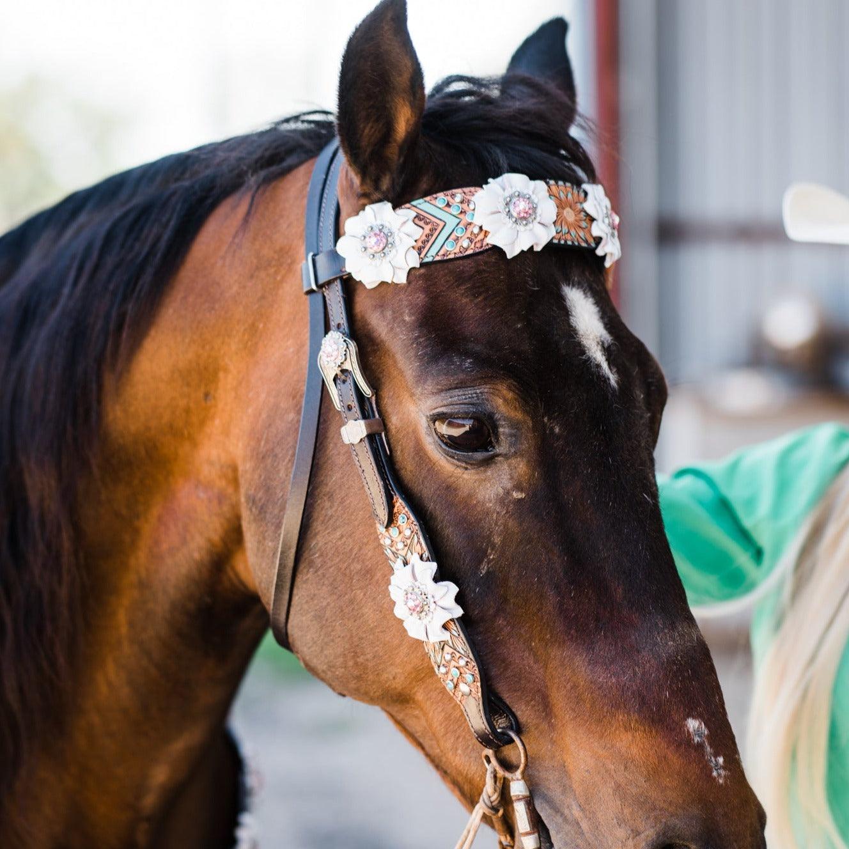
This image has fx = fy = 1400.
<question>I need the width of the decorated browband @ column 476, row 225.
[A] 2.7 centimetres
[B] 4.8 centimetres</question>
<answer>B</answer>
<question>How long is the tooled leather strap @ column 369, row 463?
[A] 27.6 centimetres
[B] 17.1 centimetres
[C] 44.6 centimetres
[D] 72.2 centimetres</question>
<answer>C</answer>
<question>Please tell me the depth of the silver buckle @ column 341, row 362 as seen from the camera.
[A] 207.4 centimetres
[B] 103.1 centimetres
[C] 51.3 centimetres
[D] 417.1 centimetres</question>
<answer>B</answer>
